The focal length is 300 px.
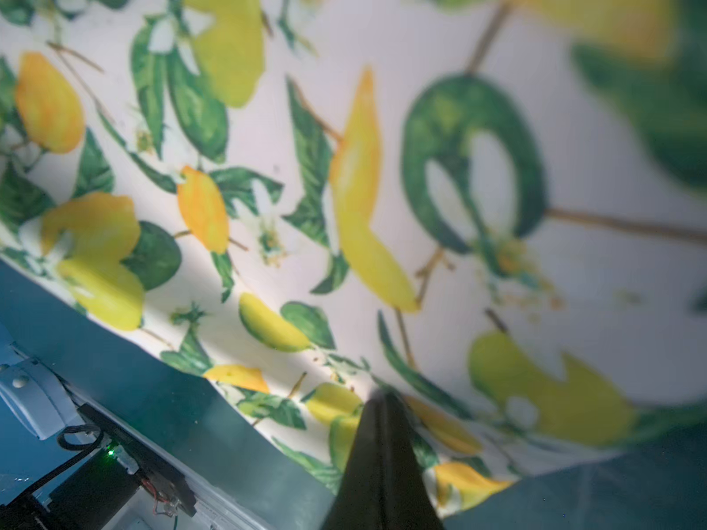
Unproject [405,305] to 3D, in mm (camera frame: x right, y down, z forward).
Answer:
(13, 9, 72)

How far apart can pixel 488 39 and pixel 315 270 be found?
2.28 inches

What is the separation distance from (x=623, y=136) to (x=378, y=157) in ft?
0.124

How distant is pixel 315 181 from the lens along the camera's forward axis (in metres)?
0.062

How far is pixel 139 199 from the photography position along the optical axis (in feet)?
0.305

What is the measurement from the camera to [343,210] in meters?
0.063

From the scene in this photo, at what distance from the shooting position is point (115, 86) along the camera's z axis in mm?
74

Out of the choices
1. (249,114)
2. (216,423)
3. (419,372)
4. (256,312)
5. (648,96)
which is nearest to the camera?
(648,96)

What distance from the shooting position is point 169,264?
10.7 cm

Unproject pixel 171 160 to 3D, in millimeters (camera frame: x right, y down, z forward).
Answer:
(-46, -25, 77)

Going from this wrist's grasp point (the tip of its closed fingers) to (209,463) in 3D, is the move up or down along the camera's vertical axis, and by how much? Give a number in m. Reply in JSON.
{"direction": "down", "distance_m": 0.107}

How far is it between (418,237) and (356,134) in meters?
0.023

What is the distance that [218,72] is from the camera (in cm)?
5.9

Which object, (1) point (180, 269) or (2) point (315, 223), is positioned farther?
(1) point (180, 269)

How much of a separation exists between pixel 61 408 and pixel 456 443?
55.9 cm

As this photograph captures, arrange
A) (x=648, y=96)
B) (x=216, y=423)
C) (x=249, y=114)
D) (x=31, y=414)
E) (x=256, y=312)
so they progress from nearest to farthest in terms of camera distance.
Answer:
(x=648, y=96)
(x=249, y=114)
(x=256, y=312)
(x=216, y=423)
(x=31, y=414)

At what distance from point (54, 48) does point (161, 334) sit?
93 mm

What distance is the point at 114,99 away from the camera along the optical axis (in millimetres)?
76

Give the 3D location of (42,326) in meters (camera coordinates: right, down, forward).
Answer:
(-0.324, 0.059, 0.340)

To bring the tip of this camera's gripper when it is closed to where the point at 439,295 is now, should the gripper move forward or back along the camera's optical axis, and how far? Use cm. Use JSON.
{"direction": "back", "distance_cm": 3.1}

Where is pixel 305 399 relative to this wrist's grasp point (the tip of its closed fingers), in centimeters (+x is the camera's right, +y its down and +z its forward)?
(-2.3, 0.2, 1.8)

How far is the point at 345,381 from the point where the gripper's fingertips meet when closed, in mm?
12

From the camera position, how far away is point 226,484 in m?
0.266

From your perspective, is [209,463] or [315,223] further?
[209,463]

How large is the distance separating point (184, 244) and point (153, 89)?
4.3 centimetres

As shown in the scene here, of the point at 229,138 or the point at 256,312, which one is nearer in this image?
the point at 229,138

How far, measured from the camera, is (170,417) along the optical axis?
259mm
